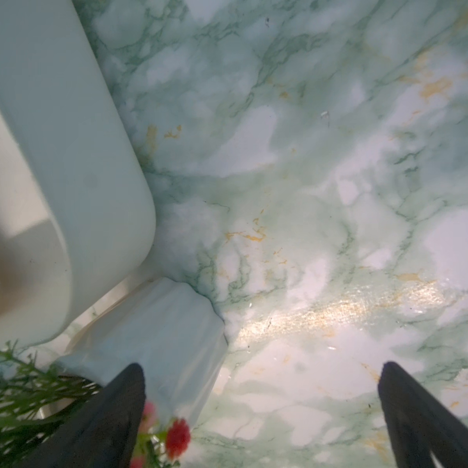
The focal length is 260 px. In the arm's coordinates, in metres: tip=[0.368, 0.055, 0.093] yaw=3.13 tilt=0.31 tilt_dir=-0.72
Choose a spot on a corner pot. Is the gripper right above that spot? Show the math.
Corner pot: at (157, 324)
Spot straight below the gripper: (285, 277)
Error right in the image ≈ -0.069 m
Error up in the image ≈ -0.017 m
Image right, in the arm's axes = (cos(yaw), sin(yaw)) = (cos(3.13), sin(3.13)) = (-1.000, 0.012)
Image up, in the arm's axes = (-sin(yaw), cos(yaw)) = (-0.012, -1.000)
Move = error right × image right + error up × image up = -0.069 × (-1.000, 0.012) + (-0.017) × (-0.012, -1.000) = (0.069, 0.016) m
New position = tip + move = (0.368, 0.055) + (0.069, 0.016) = (0.437, 0.071) m
Distance to move = √(0.069² + 0.016²) = 0.071 m
Lined up (within 0.02 m)? 0.071 ≥ 0.02, so no
